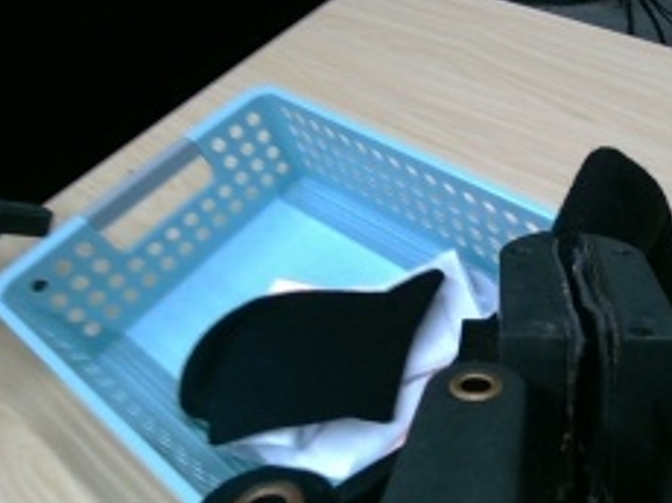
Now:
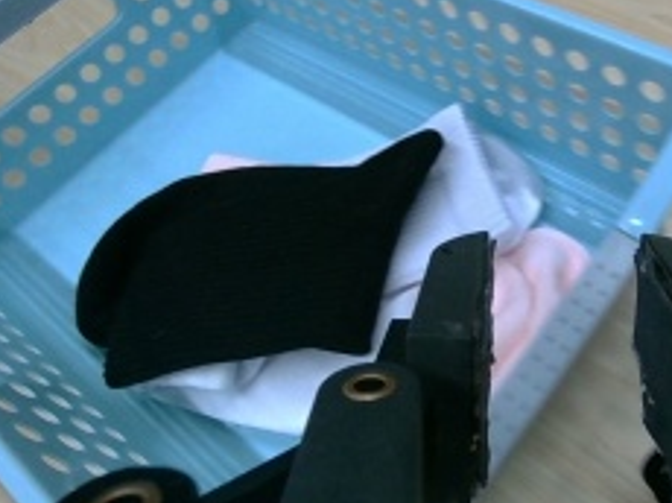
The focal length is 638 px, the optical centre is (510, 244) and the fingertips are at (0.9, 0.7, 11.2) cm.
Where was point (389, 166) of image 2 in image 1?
[407, 293]
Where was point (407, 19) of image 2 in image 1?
[421, 190]
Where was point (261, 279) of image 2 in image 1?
[318, 369]
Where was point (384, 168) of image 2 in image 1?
[404, 294]
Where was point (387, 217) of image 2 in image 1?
[405, 328]
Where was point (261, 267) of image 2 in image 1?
[318, 361]
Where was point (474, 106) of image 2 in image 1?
[466, 249]
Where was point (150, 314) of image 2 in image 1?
[240, 393]
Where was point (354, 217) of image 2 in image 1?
[383, 328]
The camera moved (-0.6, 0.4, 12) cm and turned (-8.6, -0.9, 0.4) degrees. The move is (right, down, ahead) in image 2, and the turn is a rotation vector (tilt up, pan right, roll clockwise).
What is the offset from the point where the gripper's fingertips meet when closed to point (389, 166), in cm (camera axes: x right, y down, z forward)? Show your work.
In image 1: (407, 293)
Lens distortion: small
With the camera's turn undone = (407, 293) rotated by (8.6, 0.9, -0.4) degrees = (417, 198)
Shift in y = 198 - 166 = 32 px
Pixels from centre = 198 - 244 = -46 px
Depth = (focal length * move down - pixels from centre * move ahead) / shift = (638 * 0.4 - (-46) * 12) / 32 = (255.2 - (-552)) / 32 = 807.2 / 32 = 25.2 cm
Right of the camera = (x - centre x) * depth / focal length = (389 - 510) * 25.2 / 638 = -4.8 cm
Down from the camera = (y - centre y) * depth / focal length = (166 - 244) * 25.2 / 638 = -3.1 cm
Offset = (right, down, depth) - fingertips = (-4.8, -3.1, 25.2) - (0.9, 0.7, 11.2) = (-5.7, -3.8, 14.0) cm
If I closed now, would that point be between the fingertips? no
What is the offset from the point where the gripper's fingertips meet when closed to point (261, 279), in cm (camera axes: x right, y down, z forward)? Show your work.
In image 1: (318, 369)
Lens distortion: small
With the camera's turn undone = (318, 369) rotated by (8.6, 0.9, -0.4) degrees = (333, 273)
Shift in x = 333 - 261 = 72 px
Pixels from centre = 333 - 510 = -177 px
Depth = (focal length * move right - pixels from centre * move ahead) / shift = (638 * (-0.6) - (-177) * 12) / 72 = (-382.8 - (-2124)) / 72 = 1741.2 / 72 = 24.2 cm
Right of the camera = (x - centre x) * depth / focal length = (261 - 510) * 24.2 / 638 = -9.4 cm
Down from the camera = (y - centre y) * depth / focal length = (279 - 244) * 24.2 / 638 = 1.3 cm
Offset = (right, down, depth) - fingertips = (-9.4, 1.3, 24.2) - (0.9, 0.7, 11.2) = (-10.3, 0.6, 13.0) cm
If I closed now, would that point be between the fingertips? no
